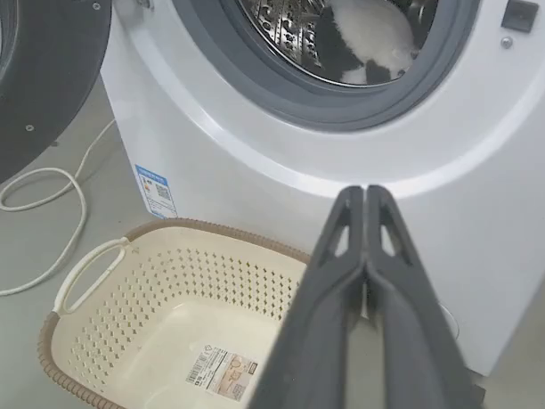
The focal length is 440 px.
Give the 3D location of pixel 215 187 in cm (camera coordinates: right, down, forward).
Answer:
(-7.9, -2.5, 64.0)

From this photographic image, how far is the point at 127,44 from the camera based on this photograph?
563mm

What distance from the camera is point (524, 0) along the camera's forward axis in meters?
0.280

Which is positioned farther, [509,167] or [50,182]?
[50,182]

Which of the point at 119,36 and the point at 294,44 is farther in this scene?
the point at 294,44

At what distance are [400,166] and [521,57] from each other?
165mm

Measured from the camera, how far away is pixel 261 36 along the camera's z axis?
56.2 centimetres

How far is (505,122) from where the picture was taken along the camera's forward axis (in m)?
0.338

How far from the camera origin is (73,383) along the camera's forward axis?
1.539ft

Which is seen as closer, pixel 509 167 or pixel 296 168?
pixel 509 167

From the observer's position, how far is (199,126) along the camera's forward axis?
577 mm

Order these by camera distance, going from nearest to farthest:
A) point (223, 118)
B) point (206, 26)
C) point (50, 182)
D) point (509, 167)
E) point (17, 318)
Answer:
point (509, 167)
point (206, 26)
point (223, 118)
point (17, 318)
point (50, 182)

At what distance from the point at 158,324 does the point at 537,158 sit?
22.04 inches

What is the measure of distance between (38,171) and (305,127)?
2.332ft

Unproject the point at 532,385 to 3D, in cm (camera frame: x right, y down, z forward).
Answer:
(35.6, 25.3, 56.1)

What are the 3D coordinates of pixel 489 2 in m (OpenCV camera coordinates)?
(0.162, -0.153, 0.296)

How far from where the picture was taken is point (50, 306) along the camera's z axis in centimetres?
73.6

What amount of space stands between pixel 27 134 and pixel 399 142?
1.329 ft

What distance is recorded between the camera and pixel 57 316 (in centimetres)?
53.4

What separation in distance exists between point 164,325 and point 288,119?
1.216 ft

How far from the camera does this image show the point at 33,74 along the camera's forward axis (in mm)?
488

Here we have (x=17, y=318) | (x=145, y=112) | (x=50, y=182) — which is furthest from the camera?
(x=50, y=182)

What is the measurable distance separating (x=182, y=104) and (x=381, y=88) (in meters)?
0.269
